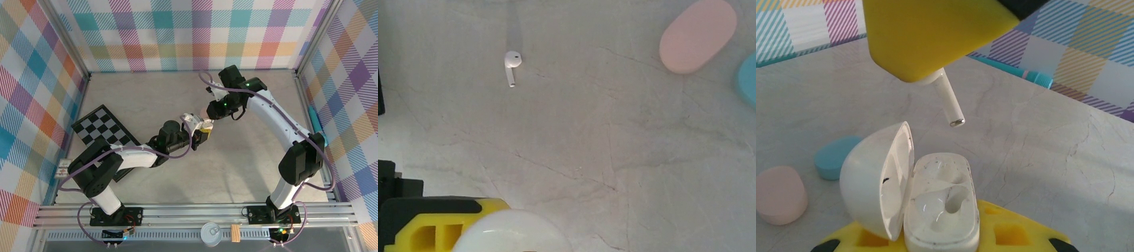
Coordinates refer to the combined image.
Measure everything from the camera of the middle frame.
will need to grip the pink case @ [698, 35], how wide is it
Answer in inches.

1.6 inches

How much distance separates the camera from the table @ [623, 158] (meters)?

0.278 meters

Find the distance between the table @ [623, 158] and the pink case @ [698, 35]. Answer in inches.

4.5 inches

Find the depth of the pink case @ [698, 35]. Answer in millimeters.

236 millimeters

